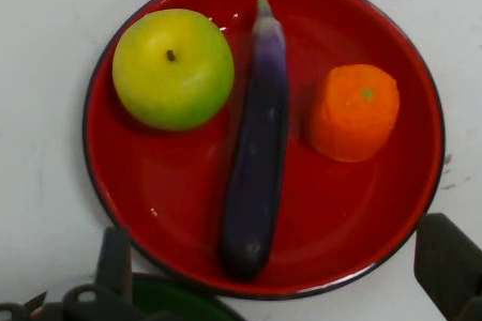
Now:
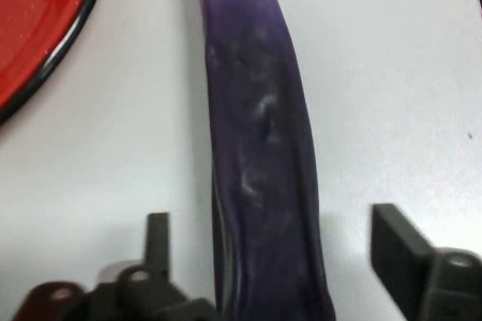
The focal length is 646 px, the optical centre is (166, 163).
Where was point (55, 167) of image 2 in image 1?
[334, 318]
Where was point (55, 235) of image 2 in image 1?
out of view
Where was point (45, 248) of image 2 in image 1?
out of view
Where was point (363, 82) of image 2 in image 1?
out of view
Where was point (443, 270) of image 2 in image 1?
on the gripper
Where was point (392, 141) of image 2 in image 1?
out of view
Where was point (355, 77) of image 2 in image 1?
out of view
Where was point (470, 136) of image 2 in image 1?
out of view
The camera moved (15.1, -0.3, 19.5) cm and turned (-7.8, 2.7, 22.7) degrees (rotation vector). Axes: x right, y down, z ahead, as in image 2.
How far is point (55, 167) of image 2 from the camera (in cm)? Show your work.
Match in image 1: (334, 318)
Lens distortion: small
With the camera's turn undone = (334, 318) rotated by (7.8, -2.7, -22.7) degrees = (329, 160)
Parallax in x = 329 - 55 = 274 px
Pixels from centre = 329 - 166 = 163 px
Depth = (focal length · move right - pixels from centre · move ahead) / parallax = (646 · 15.1 - 163 · 19.5) / 274 = (9754.6 - 3178.5) / 274 = 6576.1 / 274 = 24.0 cm
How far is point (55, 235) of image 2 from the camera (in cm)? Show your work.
Match in image 1: out of view, so can't triangulate
Depth ≈ 23.8 cm
